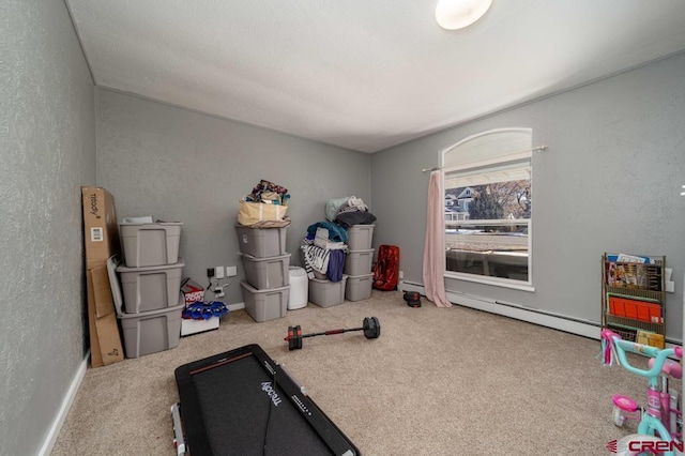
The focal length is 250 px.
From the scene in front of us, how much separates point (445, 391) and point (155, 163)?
10.9 feet

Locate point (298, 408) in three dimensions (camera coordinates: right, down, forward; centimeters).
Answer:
(-23, 95, 129)

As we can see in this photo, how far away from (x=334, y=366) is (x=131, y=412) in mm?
1229

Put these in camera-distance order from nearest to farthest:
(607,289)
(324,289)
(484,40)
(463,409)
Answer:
(463,409) → (484,40) → (607,289) → (324,289)

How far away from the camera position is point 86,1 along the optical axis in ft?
4.85

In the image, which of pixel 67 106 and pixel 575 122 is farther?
pixel 575 122

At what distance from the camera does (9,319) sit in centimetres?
88

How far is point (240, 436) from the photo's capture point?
1.15 metres

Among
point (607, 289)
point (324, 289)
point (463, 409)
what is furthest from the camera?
point (324, 289)

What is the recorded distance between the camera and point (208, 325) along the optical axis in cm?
246

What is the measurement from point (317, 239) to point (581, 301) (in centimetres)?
292

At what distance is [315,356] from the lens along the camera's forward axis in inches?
78.0

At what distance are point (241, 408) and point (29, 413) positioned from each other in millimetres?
821

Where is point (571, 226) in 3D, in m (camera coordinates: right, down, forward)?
(2.25, -0.02, 2.43)

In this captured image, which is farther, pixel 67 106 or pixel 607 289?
pixel 607 289

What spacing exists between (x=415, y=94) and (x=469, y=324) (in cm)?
248

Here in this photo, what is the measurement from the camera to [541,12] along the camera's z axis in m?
1.53

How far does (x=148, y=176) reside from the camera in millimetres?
2576

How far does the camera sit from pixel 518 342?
223 centimetres

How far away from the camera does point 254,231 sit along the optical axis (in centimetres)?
274

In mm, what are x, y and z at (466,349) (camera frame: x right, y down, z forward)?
(1056, 1038, 2105)

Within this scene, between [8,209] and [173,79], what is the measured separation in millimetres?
1895

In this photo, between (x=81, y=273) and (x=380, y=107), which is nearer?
(x=81, y=273)
